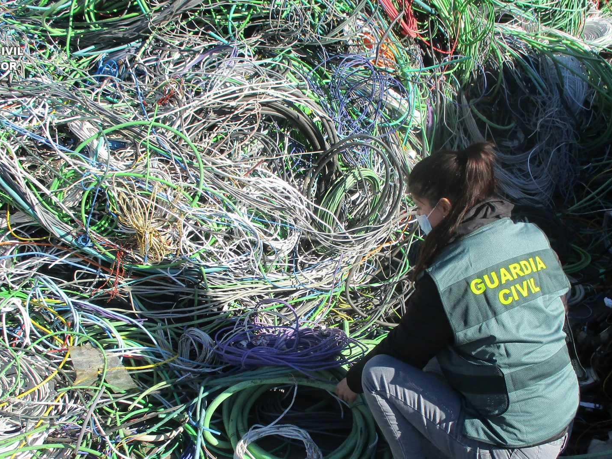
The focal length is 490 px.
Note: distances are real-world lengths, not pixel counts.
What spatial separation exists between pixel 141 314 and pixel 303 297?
2.55ft

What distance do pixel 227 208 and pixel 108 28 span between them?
131 cm

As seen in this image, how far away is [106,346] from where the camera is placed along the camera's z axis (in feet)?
7.41

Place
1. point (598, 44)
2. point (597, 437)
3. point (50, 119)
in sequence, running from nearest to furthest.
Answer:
point (597, 437), point (50, 119), point (598, 44)

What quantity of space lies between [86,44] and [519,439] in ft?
9.63

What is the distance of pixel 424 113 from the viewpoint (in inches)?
122

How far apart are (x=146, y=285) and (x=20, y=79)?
3.97 ft

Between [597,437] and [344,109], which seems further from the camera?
[344,109]

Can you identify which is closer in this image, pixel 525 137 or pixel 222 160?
pixel 222 160

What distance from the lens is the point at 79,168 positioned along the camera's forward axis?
2286mm

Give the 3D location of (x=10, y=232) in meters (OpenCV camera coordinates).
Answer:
(-1.35, 0.01, 2.30)

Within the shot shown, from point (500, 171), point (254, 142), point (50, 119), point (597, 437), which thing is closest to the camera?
point (597, 437)

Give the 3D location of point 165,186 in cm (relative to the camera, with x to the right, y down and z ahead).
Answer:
(-65, -20, 230)

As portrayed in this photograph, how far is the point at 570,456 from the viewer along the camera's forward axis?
5.99ft

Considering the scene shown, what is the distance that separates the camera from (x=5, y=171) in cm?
220

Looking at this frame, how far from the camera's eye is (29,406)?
2.03 metres

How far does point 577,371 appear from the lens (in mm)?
2079

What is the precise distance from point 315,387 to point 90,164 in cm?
144

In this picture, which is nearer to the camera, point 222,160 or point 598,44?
point 222,160

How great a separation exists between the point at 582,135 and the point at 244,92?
246 centimetres

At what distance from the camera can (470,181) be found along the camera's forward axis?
1.41 m

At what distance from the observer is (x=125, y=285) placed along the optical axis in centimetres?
233

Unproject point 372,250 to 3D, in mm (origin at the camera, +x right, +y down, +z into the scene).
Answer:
(365, 116, 2699)
